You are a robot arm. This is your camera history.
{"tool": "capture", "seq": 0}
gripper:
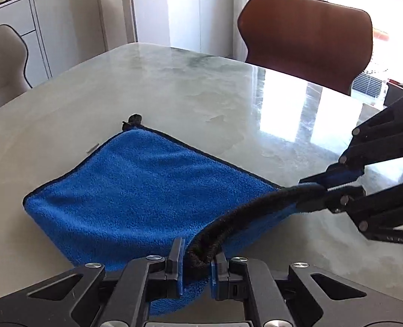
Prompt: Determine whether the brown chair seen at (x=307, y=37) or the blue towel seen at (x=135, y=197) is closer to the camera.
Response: The blue towel is closer to the camera.

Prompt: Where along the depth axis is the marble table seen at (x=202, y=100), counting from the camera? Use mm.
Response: It's about 450 millimeters away.

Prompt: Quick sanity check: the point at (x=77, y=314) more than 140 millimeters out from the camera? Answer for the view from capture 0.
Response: Nope

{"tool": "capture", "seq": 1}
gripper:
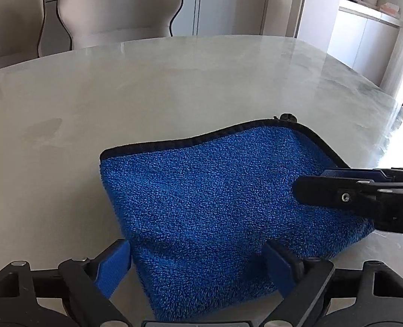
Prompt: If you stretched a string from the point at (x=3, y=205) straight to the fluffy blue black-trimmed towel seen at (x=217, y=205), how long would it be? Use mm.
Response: Roughly 175 millimeters in a straight line.

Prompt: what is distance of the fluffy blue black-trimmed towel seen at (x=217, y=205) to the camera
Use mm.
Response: About 184 millimeters from the camera.

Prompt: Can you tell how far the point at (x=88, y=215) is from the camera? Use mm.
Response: Its depth is about 193 millimeters.

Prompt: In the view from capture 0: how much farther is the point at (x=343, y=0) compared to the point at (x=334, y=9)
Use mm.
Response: It's 1044 millimeters deeper.

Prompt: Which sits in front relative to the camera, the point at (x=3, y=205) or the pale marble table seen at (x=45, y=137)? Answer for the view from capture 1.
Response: That would be the point at (x=3, y=205).

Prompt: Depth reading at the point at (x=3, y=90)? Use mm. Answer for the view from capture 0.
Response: Somewhere near 924 millimeters.

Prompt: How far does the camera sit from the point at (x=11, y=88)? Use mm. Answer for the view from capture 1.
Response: The point at (x=11, y=88) sits about 344 millimeters away.

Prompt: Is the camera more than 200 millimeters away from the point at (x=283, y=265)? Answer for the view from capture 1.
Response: Nope

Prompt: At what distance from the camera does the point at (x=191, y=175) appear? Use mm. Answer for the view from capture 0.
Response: Its depth is about 299 millimeters.

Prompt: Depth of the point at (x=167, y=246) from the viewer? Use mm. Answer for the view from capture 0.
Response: Maybe 229 millimeters.

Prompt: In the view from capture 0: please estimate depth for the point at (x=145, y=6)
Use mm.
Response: Estimated at 1303 millimeters.

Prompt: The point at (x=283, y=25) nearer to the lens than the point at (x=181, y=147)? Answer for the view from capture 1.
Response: Nope

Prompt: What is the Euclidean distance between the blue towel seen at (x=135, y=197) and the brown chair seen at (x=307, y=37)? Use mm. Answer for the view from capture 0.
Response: I get 835 millimeters.

